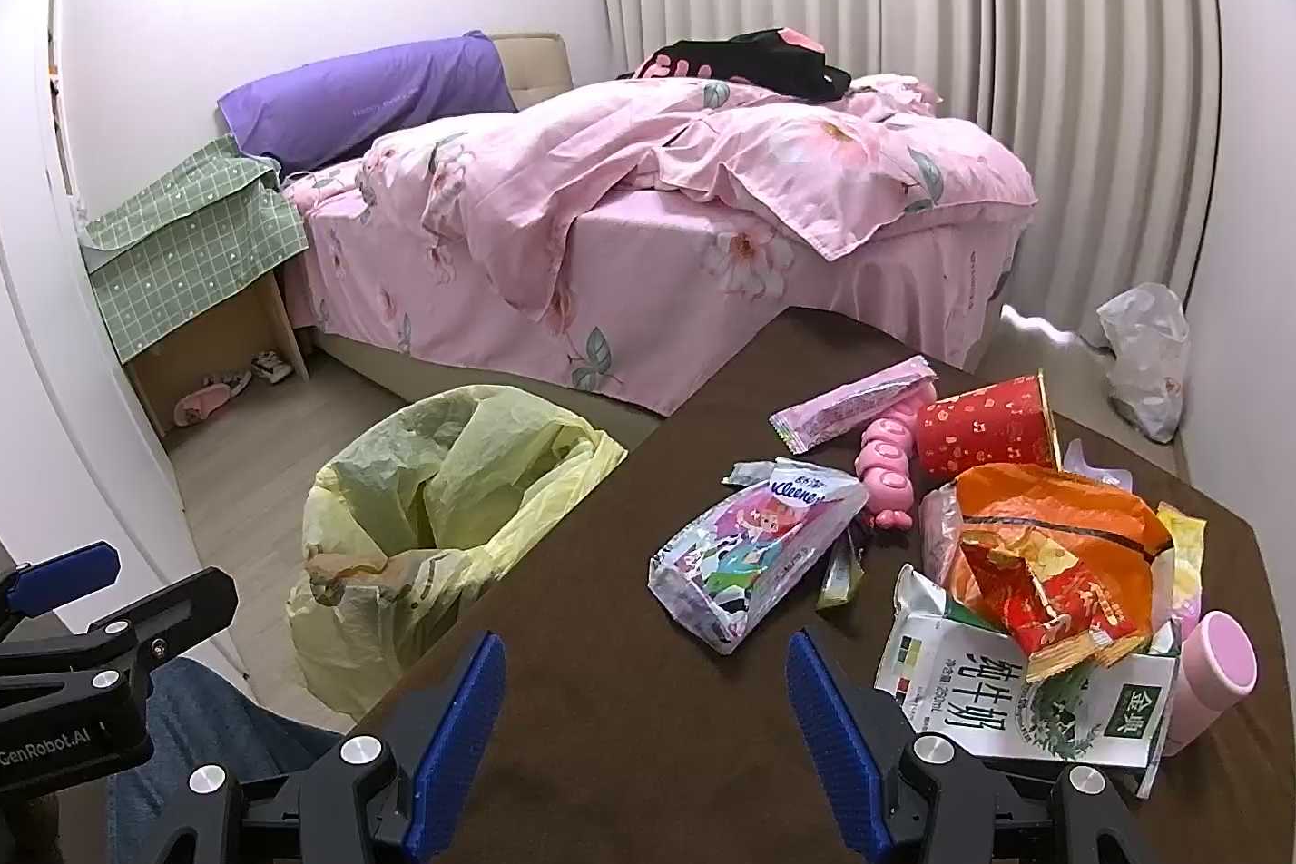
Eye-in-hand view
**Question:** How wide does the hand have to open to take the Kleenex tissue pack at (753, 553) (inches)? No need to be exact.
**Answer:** about 2 inches

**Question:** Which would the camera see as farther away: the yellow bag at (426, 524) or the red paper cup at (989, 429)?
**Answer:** the yellow bag

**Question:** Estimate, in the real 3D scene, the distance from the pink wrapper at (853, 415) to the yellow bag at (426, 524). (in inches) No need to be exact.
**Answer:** about 13 inches

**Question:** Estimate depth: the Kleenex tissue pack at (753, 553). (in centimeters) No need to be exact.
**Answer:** about 26 centimeters

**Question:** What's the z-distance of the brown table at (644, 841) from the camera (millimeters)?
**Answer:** about 182 millimeters

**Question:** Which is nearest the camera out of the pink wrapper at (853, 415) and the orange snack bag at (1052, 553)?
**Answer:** the orange snack bag

